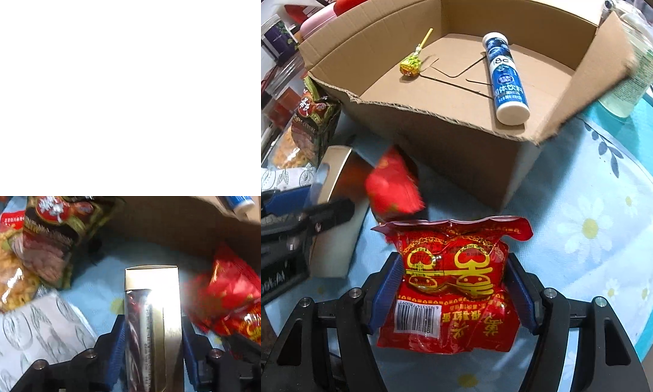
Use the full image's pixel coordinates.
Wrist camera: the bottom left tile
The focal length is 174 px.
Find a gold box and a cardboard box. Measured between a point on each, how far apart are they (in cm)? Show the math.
Gold box: pixel (154, 324), depth ≈ 9.1 cm
Cardboard box: pixel (174, 210), depth ≈ 10.3 cm
Gap in the image plane ≈ 6.8 cm
Depth gap = 10.3 − 9.1 = 1.2 cm
Total distance = √(gap in the image plane² + depth gap²) = √(6.8² + 1.2²) = 6.9 cm
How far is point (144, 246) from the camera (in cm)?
16.8
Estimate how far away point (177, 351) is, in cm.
9.0
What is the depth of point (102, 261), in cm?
16.1
